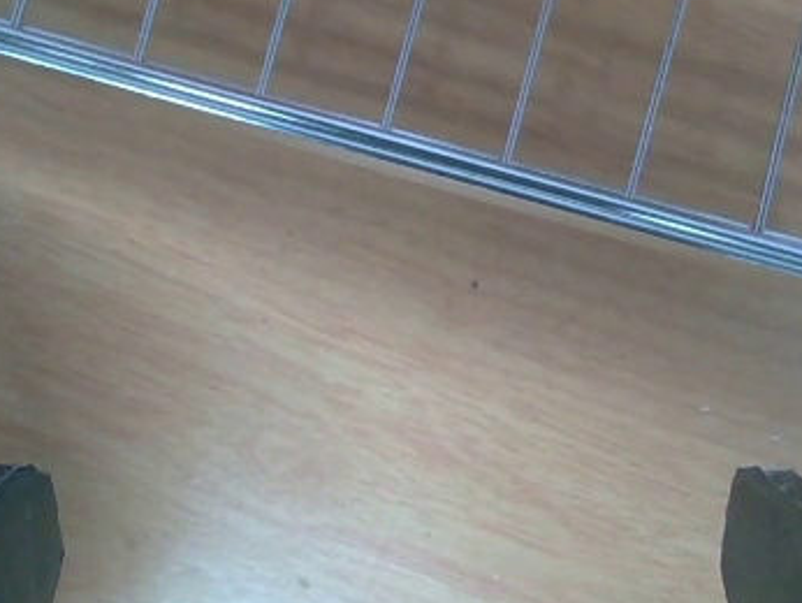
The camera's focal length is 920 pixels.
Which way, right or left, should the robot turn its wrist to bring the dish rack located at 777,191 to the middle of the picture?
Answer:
right
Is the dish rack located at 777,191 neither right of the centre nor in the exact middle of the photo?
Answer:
no
